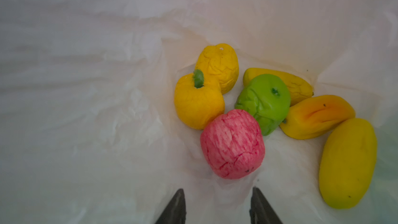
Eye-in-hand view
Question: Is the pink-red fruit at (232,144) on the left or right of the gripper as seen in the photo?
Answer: right

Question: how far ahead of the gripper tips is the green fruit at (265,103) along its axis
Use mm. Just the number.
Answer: 101

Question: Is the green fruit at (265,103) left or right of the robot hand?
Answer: right

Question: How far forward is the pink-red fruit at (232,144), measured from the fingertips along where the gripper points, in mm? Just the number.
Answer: 51

